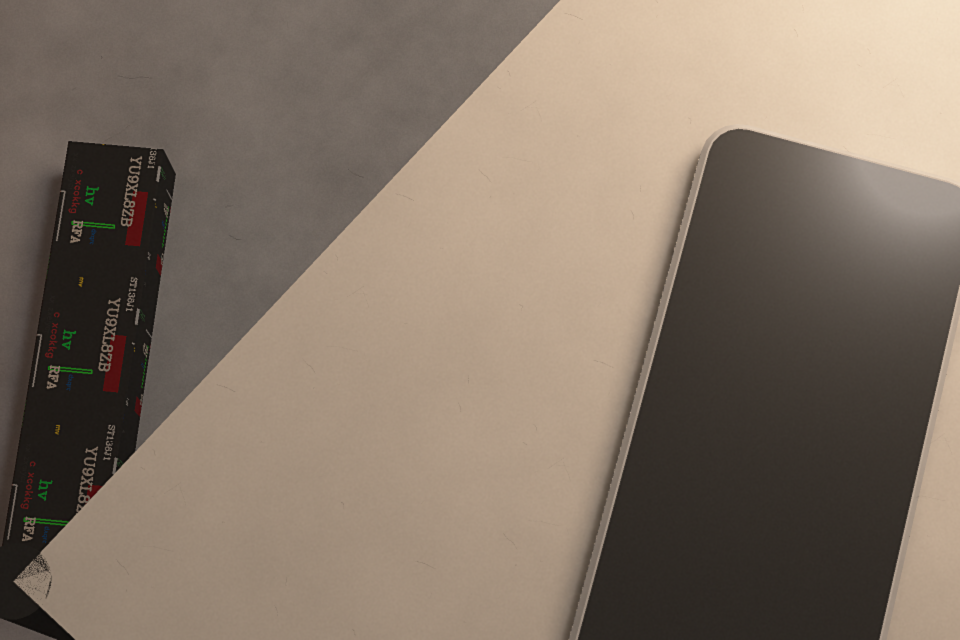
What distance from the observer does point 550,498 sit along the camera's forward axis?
45.8cm

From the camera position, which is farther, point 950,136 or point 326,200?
point 326,200

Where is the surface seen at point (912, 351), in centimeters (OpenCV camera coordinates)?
(11.1, 0.8, 45.9)

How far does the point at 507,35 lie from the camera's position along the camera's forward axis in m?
0.880

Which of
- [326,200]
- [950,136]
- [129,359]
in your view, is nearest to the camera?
[950,136]

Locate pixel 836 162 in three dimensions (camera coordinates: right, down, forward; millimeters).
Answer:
(94, -42, 473)

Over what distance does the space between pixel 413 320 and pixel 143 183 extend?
15.11 inches

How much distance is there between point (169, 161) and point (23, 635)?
0.228 m

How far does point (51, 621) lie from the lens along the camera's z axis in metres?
0.471

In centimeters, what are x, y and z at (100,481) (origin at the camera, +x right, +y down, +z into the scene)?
(-16.7, 7.1, 78.7)

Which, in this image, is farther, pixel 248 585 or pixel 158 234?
pixel 158 234

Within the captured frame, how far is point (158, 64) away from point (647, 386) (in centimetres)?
48.6

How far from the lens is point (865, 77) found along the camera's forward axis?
0.488m

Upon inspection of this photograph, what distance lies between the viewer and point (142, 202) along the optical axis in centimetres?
82.1

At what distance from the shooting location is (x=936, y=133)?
48.3cm

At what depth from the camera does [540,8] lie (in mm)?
884

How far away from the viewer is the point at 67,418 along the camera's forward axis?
795mm

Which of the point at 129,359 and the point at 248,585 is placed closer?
the point at 248,585

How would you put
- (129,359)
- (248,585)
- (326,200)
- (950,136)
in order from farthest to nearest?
1. (326,200)
2. (129,359)
3. (950,136)
4. (248,585)

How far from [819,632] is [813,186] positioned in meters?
0.116

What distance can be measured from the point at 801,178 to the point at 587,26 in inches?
2.88

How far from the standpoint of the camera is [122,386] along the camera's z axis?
2.620 ft

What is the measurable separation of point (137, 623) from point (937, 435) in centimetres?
21.0
